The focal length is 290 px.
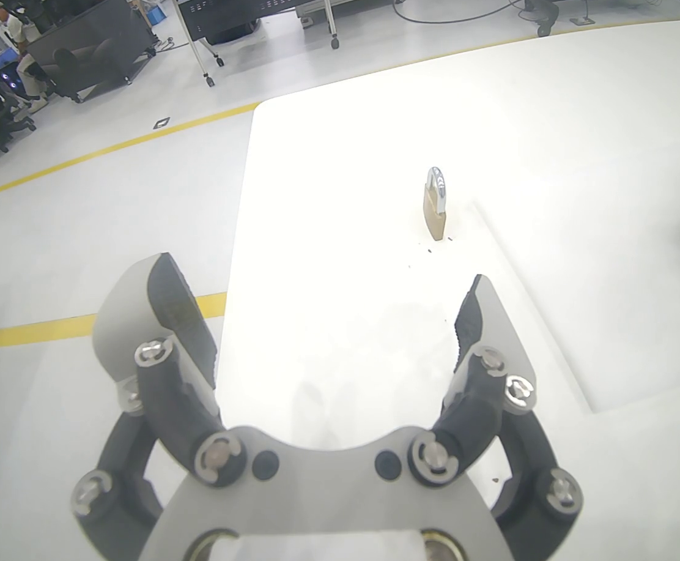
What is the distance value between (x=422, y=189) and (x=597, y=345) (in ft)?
0.671

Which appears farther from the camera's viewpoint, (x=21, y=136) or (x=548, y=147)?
(x=21, y=136)

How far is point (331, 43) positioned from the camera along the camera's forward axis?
6.836 feet

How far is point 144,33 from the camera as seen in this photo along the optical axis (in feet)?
9.261

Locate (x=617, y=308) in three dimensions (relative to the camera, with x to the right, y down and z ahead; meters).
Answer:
(0.214, 0.022, 0.220)

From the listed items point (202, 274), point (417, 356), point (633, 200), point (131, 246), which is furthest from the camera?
point (131, 246)

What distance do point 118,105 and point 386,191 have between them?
324.9 cm

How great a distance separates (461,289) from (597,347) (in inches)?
4.04

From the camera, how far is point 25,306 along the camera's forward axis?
1.283 m

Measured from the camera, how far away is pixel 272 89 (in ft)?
6.344

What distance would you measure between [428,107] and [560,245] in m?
0.252

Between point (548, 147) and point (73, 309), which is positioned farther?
point (73, 309)

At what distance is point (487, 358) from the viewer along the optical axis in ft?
0.282

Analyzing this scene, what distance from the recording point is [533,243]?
25.9 cm

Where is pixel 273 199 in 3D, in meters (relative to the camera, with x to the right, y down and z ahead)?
(-0.081, -0.099, 0.352)

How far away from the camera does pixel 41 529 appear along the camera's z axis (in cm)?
77.2

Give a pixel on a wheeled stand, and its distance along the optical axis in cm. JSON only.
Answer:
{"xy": [88, 45], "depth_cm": 233.0}

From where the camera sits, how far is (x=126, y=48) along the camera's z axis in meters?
2.598
